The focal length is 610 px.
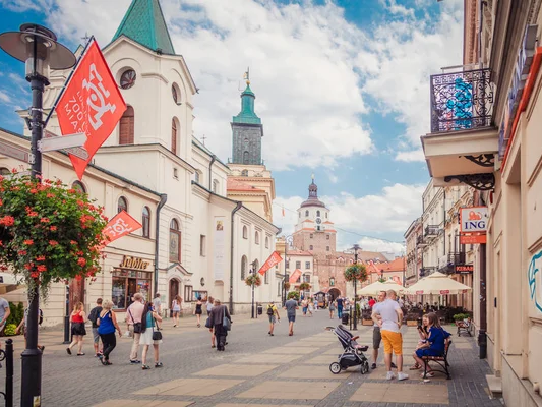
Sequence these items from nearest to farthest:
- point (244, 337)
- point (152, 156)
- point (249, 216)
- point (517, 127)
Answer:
point (517, 127)
point (244, 337)
point (152, 156)
point (249, 216)

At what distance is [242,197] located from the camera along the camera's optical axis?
65211 millimetres

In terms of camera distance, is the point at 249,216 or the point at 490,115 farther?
the point at 249,216

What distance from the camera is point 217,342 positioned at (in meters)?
18.4

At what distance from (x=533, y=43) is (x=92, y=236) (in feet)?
19.3

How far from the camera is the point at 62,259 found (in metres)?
7.67

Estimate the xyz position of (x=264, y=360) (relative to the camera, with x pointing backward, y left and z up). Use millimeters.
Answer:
(-15734, 156, -4060)

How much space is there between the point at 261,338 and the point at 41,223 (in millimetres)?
17305

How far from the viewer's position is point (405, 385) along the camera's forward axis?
1134 cm

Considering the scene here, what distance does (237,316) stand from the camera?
44.6m

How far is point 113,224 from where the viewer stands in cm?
2270

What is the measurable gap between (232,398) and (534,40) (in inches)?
293

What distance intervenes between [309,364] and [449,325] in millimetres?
19986

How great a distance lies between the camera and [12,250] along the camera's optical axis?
774 cm

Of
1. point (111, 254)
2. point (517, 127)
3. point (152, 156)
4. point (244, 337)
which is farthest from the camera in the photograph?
point (152, 156)

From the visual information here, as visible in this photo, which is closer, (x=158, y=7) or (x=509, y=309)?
(x=509, y=309)

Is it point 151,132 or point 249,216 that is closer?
point 151,132

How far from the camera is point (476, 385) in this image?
1135 cm

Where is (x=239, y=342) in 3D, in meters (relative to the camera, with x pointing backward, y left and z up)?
(-21.87, 1.13, -4.98)

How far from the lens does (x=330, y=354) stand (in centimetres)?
1717

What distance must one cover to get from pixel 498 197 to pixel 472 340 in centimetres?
1245

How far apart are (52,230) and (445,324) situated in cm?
2900

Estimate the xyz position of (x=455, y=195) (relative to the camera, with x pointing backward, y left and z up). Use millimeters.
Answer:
(-39612, -12059, 499)
